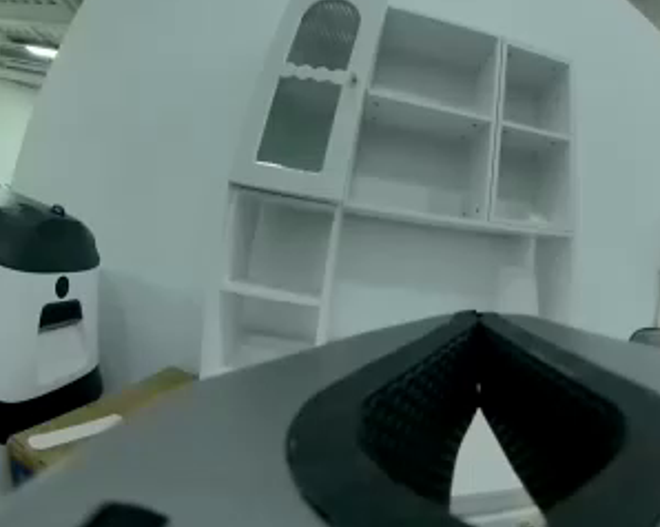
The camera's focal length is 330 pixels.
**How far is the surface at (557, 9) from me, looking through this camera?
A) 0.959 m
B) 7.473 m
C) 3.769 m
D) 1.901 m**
A

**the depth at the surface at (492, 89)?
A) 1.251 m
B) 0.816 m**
B

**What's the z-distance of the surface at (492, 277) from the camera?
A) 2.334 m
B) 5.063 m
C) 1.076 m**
C

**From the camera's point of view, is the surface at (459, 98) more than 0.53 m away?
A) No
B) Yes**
B

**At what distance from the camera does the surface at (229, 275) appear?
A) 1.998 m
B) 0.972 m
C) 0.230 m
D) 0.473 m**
B

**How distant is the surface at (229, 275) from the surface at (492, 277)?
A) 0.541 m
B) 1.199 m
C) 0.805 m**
C

